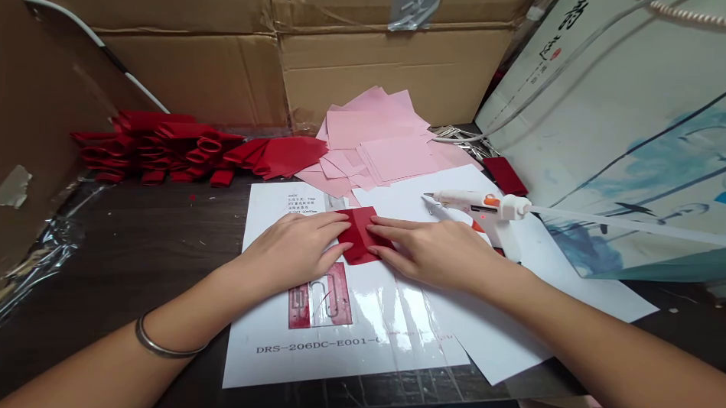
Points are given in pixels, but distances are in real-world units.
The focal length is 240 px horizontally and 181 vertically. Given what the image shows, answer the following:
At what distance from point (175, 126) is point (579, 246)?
1.871ft

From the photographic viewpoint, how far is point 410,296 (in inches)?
10.02

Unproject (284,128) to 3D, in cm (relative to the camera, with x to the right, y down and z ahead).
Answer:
(-13.1, -16.3, 39.7)

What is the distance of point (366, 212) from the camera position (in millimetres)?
330

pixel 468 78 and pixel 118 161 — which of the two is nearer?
pixel 118 161

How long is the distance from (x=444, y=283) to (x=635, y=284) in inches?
9.35

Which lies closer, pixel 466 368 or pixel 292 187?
pixel 466 368

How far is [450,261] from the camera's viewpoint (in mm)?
223

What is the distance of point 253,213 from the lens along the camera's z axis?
0.31 meters

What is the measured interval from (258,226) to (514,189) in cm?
36.2

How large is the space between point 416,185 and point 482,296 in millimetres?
211

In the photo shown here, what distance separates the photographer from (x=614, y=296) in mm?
286

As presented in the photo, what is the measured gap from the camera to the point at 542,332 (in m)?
0.20

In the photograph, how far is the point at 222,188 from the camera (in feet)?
1.09

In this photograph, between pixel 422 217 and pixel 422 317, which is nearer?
pixel 422 317

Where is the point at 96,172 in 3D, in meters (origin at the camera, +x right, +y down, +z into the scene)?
(-0.384, -0.061, 0.311)

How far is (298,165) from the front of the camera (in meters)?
0.36

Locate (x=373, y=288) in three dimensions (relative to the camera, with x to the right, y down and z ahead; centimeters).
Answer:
(1.0, 11.9, 25.6)

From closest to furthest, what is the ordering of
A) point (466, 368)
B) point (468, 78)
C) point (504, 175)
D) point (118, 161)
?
1. point (466, 368)
2. point (118, 161)
3. point (504, 175)
4. point (468, 78)

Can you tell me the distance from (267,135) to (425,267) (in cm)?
36.0

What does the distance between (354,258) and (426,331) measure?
0.11 metres

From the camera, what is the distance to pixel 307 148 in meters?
0.37

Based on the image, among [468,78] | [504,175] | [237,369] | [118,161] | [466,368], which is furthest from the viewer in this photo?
[468,78]
